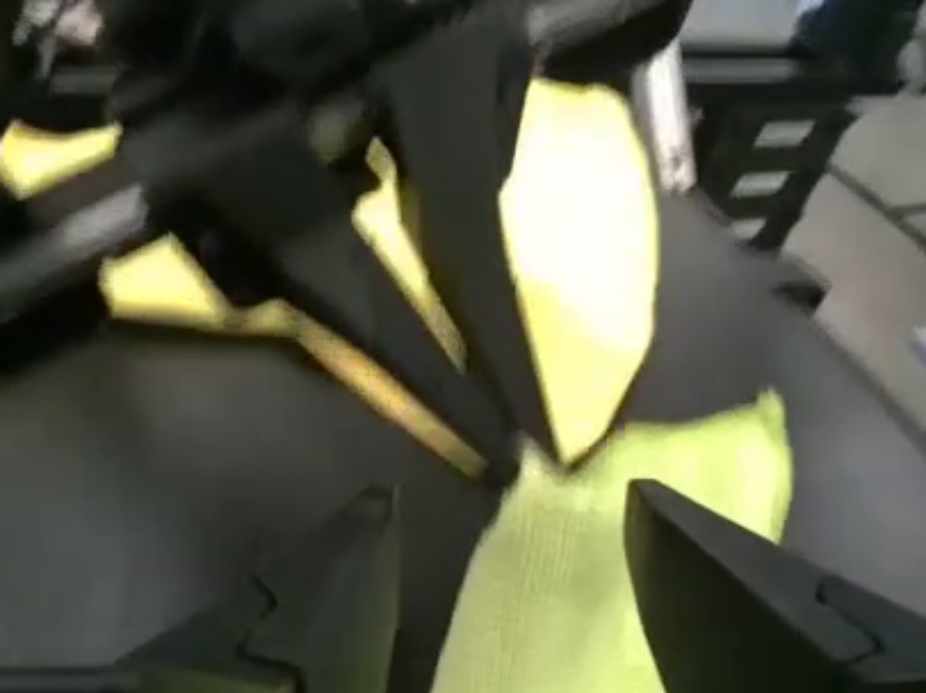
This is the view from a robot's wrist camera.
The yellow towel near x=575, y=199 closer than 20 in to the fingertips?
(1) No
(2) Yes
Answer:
2
